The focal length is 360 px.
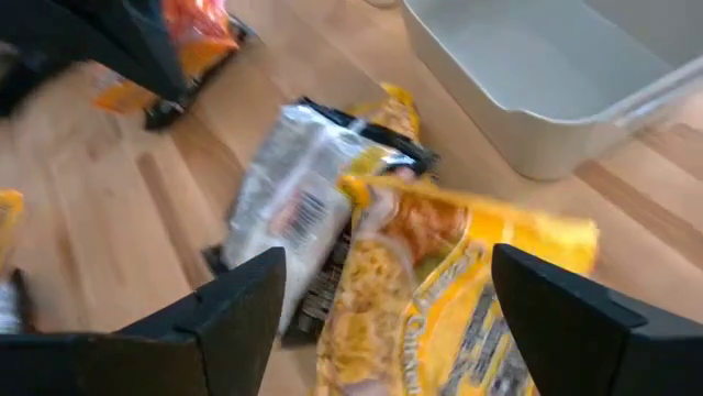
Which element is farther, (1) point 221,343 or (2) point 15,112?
(2) point 15,112

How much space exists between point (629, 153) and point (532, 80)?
83mm

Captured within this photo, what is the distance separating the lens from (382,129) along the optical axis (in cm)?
21.2

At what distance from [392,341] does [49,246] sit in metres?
0.361

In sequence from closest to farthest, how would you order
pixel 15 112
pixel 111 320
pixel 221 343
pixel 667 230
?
pixel 221 343 → pixel 667 230 → pixel 111 320 → pixel 15 112

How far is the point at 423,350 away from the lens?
0.172m

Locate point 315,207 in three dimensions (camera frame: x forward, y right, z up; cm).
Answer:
(19.8, -2.4, -0.5)

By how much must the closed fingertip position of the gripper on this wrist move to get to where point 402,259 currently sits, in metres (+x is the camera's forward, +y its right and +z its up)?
(0.068, 0.011, -0.012)

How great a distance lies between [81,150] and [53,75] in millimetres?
159

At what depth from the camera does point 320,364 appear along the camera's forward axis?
0.192 metres

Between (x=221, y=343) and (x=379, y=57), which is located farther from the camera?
(x=379, y=57)

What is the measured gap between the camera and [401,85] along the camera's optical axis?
0.299 meters

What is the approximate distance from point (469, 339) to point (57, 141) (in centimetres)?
48.3

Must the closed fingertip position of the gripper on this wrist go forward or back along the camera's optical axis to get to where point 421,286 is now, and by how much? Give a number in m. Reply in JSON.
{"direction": "forward", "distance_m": 0.064}

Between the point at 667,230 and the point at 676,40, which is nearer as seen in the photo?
the point at 667,230

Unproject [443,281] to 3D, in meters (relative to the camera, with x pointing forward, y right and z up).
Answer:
(0.171, 0.041, -0.040)

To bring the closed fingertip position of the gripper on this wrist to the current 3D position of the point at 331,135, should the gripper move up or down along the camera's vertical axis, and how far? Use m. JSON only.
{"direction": "up", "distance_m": 0.055}

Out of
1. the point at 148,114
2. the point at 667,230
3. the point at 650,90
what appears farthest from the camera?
the point at 148,114

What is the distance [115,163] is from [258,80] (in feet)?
0.562

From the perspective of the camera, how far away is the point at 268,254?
0.095 m

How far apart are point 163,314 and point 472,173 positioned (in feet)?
0.738

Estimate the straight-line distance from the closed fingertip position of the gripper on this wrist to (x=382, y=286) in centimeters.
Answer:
7.4

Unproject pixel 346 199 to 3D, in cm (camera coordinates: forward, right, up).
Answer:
(19.3, -0.6, -0.1)

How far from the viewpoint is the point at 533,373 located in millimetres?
85

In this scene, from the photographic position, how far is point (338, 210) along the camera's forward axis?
0.633ft

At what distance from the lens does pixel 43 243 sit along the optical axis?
347mm

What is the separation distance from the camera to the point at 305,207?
0.202 m
